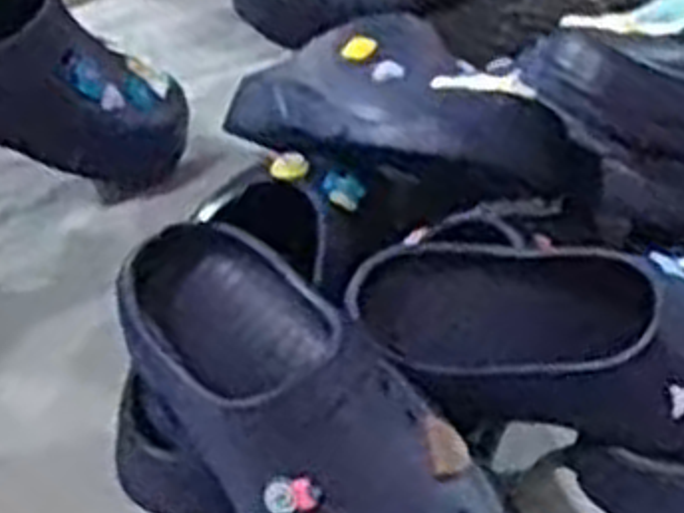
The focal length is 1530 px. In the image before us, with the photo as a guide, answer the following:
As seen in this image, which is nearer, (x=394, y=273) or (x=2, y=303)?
(x=394, y=273)

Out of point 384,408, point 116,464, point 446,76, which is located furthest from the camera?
point 446,76

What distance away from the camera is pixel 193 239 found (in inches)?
30.38

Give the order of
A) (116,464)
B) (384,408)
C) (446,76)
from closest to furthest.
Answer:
(384,408)
(116,464)
(446,76)

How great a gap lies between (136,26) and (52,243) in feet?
1.035

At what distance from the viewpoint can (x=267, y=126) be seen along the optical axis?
3.289 feet

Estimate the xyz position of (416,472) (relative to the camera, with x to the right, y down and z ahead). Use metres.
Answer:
(0.033, 0.096, 0.685)

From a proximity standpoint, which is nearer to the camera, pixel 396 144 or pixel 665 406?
pixel 665 406

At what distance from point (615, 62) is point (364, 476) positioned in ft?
1.072

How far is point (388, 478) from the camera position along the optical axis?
0.680 metres

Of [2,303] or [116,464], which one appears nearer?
[116,464]

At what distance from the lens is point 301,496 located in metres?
0.665

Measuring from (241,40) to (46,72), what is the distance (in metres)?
0.330

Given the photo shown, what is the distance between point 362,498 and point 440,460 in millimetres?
41

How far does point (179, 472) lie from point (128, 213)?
1.007 ft

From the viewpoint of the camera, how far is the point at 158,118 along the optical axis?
105.6 cm

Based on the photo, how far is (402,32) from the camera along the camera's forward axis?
99.4 centimetres

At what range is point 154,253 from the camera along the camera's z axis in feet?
2.528

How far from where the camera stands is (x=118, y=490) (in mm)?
774

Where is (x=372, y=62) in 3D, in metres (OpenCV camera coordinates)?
(0.019, -0.120, 0.955)

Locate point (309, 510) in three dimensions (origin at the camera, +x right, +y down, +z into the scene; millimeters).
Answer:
(-14, 110, 666)

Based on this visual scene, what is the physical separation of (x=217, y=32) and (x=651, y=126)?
46.6 centimetres

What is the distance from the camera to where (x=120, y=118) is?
3.327 ft
